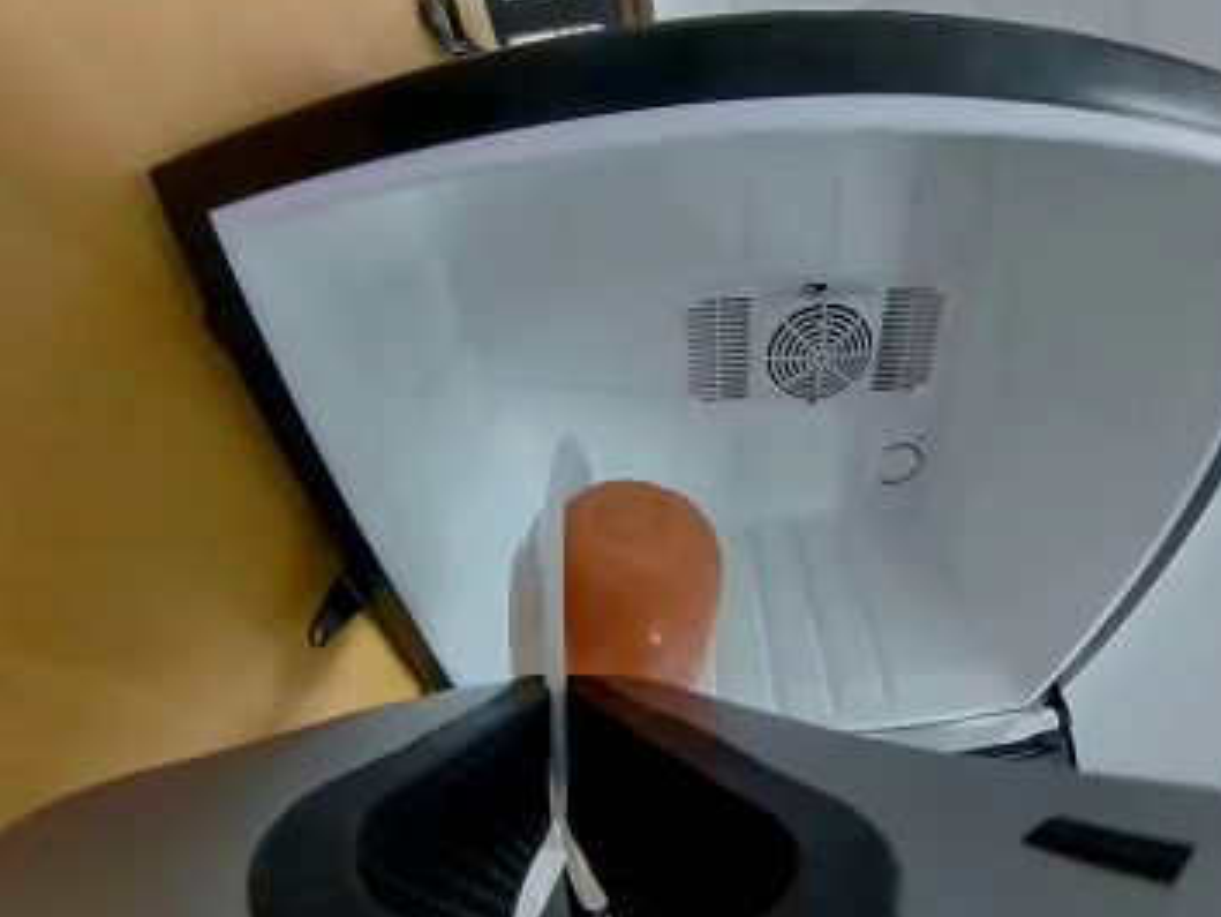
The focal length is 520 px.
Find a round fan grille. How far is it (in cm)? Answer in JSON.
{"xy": [818, 347], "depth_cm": 36.5}
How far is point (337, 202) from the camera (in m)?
0.14
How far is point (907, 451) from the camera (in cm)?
40.7
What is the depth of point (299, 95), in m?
0.25
